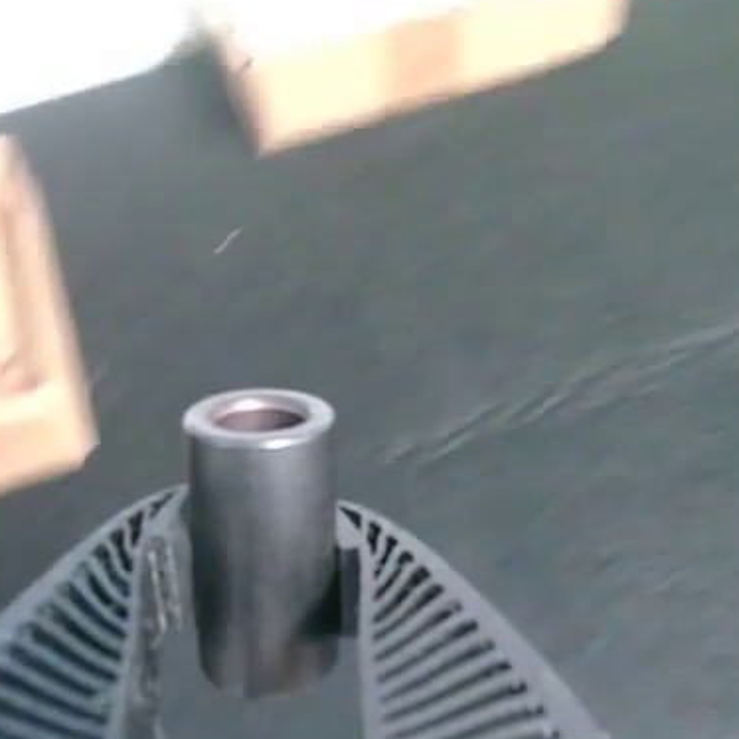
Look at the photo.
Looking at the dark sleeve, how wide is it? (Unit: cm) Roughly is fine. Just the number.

2

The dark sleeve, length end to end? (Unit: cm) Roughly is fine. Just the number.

4

